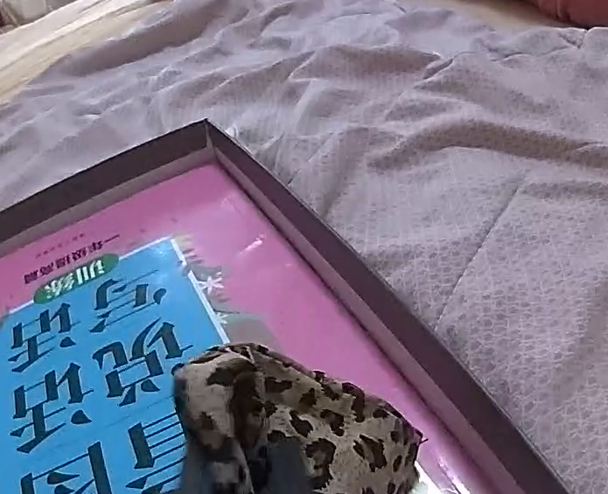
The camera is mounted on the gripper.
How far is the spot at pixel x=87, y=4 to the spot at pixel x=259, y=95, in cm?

Approx. 126.7 centimeters.

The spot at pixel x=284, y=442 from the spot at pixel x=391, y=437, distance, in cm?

Approx. 3.7 centimeters.

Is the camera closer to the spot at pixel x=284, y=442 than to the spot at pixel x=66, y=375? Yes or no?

Yes.

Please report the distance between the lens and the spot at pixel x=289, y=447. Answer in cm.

Approx. 10.8 centimeters.

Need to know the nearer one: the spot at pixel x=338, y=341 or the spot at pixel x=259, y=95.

The spot at pixel x=338, y=341.

